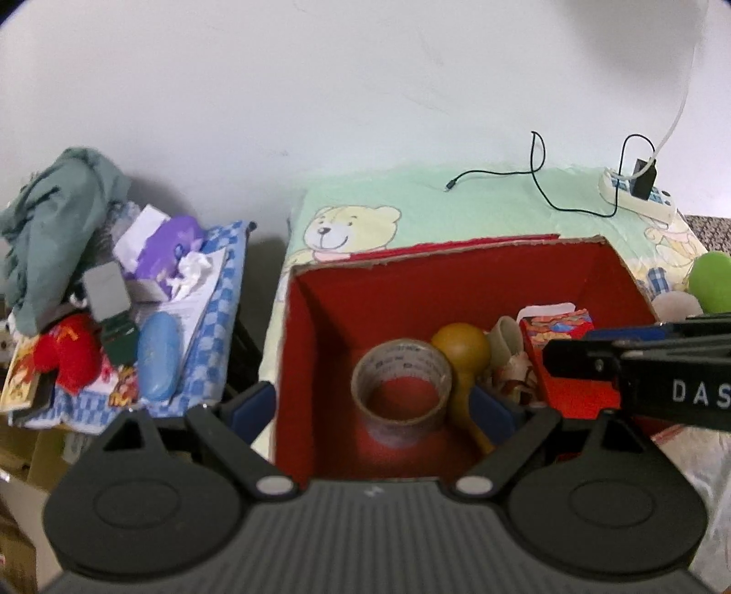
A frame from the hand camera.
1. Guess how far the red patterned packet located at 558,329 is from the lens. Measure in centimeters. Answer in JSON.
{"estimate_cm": 30.7}
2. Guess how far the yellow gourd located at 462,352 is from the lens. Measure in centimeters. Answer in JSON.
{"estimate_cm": 29.7}
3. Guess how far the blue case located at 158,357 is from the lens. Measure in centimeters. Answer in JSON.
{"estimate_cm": 36.1}
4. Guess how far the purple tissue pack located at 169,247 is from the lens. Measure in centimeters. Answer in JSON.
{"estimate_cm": 47.2}
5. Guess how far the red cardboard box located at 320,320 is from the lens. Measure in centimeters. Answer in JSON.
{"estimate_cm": 32.0}
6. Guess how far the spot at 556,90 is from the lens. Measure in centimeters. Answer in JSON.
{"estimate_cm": 43.5}
